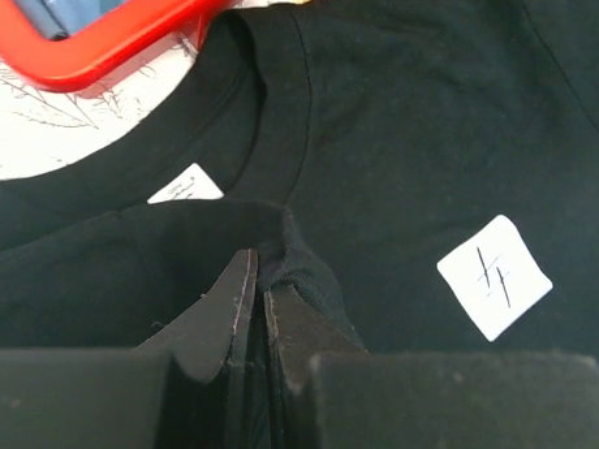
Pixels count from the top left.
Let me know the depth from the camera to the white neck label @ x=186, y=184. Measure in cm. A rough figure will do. 24
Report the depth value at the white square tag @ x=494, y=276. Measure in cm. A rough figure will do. 28
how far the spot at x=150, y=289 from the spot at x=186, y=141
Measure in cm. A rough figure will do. 7
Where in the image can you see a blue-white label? No blue-white label visible
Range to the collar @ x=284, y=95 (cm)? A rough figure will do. 26
